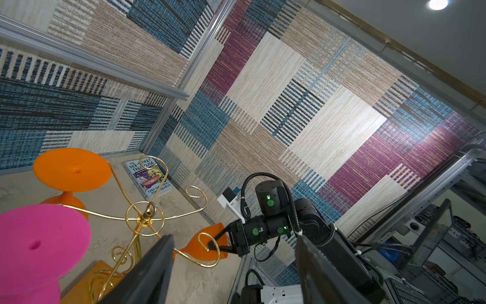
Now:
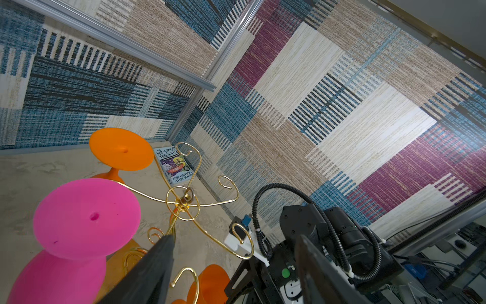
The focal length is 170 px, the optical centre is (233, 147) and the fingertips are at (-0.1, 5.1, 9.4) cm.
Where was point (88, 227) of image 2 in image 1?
[27, 256]
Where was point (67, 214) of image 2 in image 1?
[1, 247]
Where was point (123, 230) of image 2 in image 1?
[70, 255]
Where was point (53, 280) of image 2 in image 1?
out of view
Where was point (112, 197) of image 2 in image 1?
[56, 223]
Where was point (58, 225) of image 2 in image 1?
out of view
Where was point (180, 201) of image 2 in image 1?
[142, 216]
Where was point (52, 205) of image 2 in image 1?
out of view
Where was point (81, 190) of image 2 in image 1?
[20, 219]
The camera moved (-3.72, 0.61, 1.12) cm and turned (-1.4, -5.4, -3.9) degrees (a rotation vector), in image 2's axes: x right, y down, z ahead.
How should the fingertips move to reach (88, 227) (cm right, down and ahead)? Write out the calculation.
Same point in image 1: (27, 256)
Lens distortion: small
Without the rotation = (27, 256) rotated by (1.4, 5.4, 3.9) degrees = (59, 228)
Parallax in x = 59 - 88 = -29 px
Pixels from centre = 59 - 233 = -174 px
Depth = (focal length * move right - pixels from centre * move ahead) / parallax = (170 * (-3.72) - (-174) * 1.12) / (-29) = (-632.4 - (-194.88)) / (-29) = -437.52 / (-29) = 15.1 cm
Right of the camera: about -12.9 cm
Down from the camera: about 6.7 cm
Offset = (right, down, depth) - fingertips = (-12.9, 6.7, 15.1) - (-0.1, 5.1, 9.4) = (-12.8, 1.6, 5.7) cm
Would the fingertips close on that exact spot? no
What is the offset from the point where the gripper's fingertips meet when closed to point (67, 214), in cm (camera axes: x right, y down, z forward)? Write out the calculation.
Same point in image 1: (1, 247)
Lens distortion: small
Without the rotation = (1, 247) rotated by (1.4, 5.4, 3.9) degrees = (39, 217)
Parallax in x = 39 - 67 = -28 px
Pixels from centre = 39 - 233 = -194 px
Depth = (focal length * move right - pixels from centre * move ahead) / parallax = (170 * (-3.72) - (-194) * 1.12) / (-28) = (-632.4 - (-217.28)) / (-28) = -415.12 / (-28) = 14.8 cm
Right of the camera: about -14.4 cm
Down from the camera: about 5.6 cm
Offset = (right, down, depth) - fingertips = (-14.4, 5.6, 14.8) - (-0.1, 5.1, 9.4) = (-14.3, 0.5, 5.4) cm
Would the fingertips close on that exact spot? no
